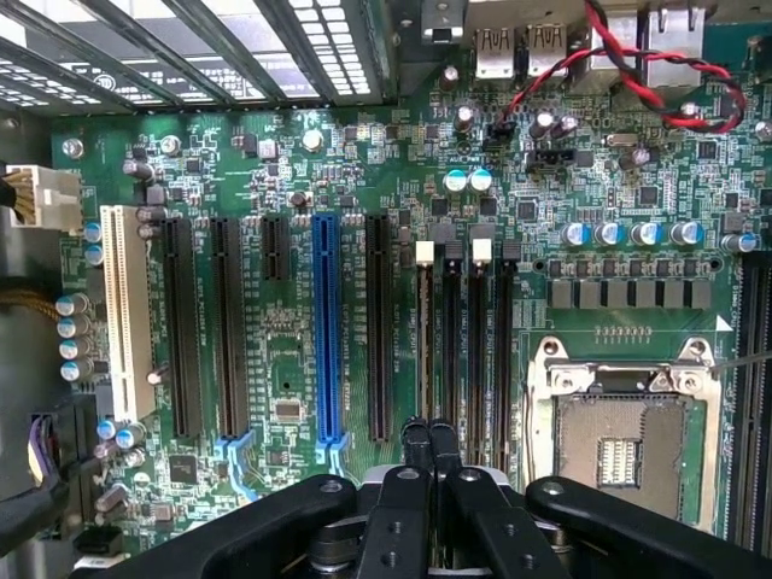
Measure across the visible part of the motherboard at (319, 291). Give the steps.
Physical span: about 26.2 cm
Opposite edges: (88, 298), (741, 279)
Span in the image = sqrt((741 - 88)^2 + (298 - 279)^2) = 653 px
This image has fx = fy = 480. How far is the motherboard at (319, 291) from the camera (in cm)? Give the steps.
Depth = focal length * physical span / span in the image = 480 * 26.2 / 653 = 19.3 cm
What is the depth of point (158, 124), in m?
0.19
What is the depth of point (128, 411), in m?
0.19
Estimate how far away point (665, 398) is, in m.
0.18
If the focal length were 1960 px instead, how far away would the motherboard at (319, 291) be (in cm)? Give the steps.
Depth = focal length * physical span / span in the image = 1960 * 26.2 / 653 = 78.6 cm
